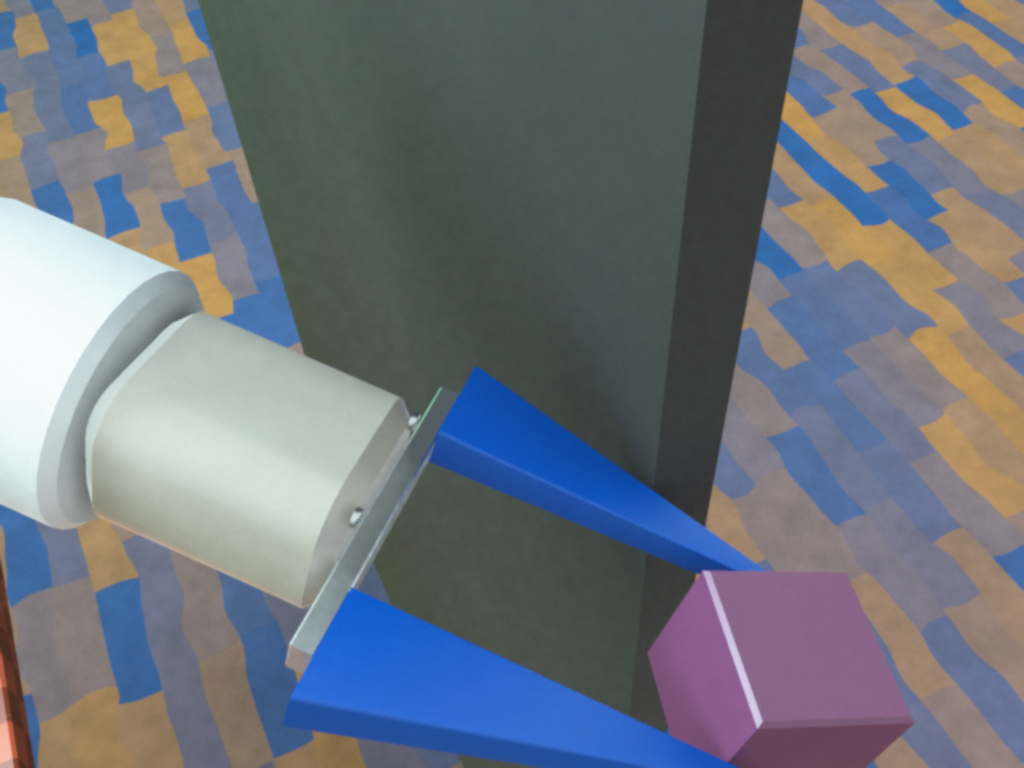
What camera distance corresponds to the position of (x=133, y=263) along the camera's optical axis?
0.242 metres

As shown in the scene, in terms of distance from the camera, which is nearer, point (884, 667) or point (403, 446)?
point (884, 667)

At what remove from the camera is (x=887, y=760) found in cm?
131.9

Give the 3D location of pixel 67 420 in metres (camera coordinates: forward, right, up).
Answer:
(0.222, -0.096, -0.008)

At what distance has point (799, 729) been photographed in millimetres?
217

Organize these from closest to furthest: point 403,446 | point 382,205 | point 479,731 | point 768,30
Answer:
point 768,30, point 479,731, point 403,446, point 382,205

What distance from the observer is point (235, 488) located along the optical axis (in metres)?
0.224

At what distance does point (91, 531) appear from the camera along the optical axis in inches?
62.93

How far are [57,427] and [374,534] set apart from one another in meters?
0.073

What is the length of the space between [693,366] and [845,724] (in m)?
0.085

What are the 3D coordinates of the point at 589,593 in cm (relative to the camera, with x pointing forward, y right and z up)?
(38.2, 2.9, -7.8)

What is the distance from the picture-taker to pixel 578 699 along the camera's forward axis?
22.3 cm

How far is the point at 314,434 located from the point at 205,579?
1.393 m

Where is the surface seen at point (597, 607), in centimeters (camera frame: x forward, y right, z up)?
(37.8, 3.2, -8.2)

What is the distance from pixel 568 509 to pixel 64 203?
211.5cm

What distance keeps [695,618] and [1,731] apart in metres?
0.493

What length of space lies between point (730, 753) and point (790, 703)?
0.018m

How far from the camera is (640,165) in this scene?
8.33 inches

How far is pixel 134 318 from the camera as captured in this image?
232 mm

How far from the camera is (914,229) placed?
1955 millimetres

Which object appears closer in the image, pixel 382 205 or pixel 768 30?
pixel 768 30

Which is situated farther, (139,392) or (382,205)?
(382,205)

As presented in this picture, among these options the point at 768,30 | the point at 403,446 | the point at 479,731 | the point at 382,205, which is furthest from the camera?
the point at 382,205
